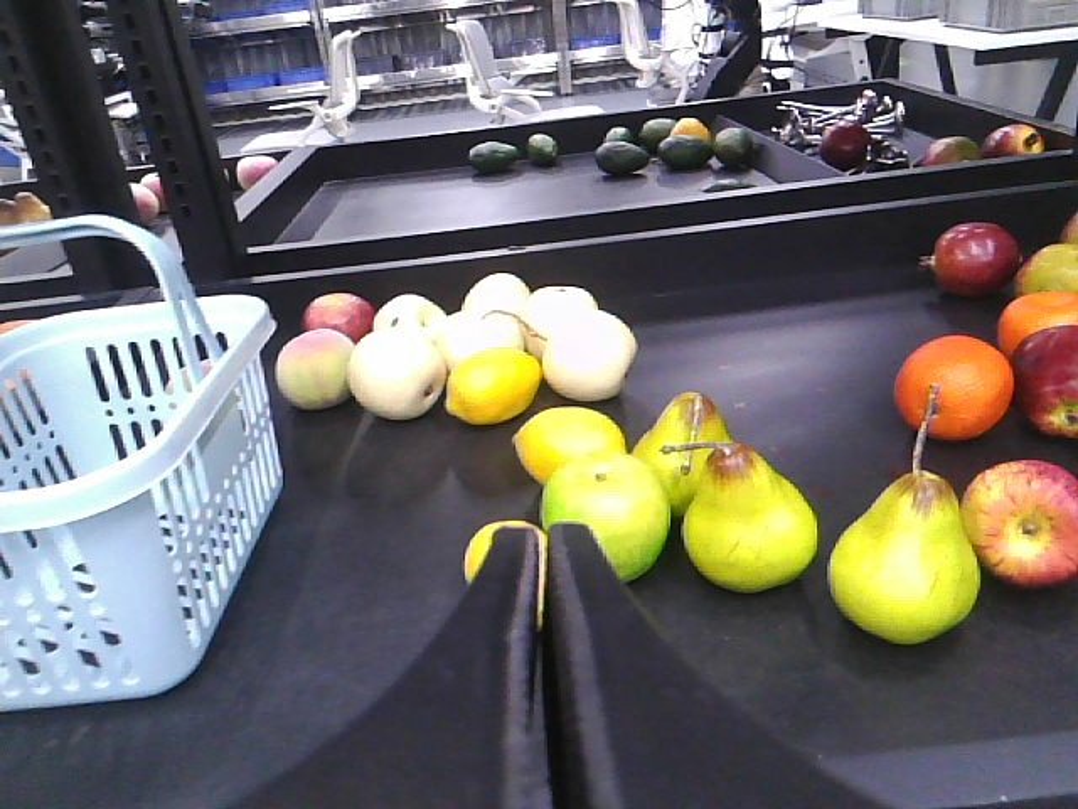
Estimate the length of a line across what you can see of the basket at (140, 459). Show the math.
Real size ≈ 25.6 cm
Edge pixels: (140, 230), (140, 695)
Size in pixels = 695 − 230 = 465 px
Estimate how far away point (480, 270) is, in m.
0.95
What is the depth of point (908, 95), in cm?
156.0
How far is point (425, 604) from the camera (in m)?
0.53
